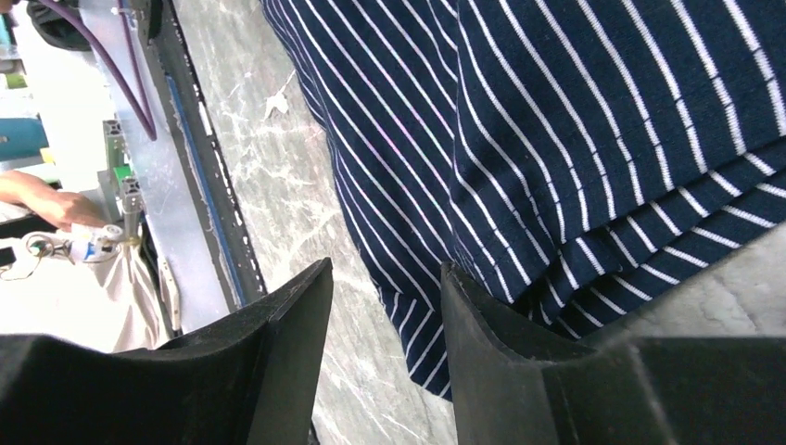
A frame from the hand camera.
From the camera, how far is the striped cloth located at column 555, row 130 (centimeters)? Number only.
=> 10.0
Where's the striped cloth located at column 555, row 130 relative to the claw, left or right?
=> right
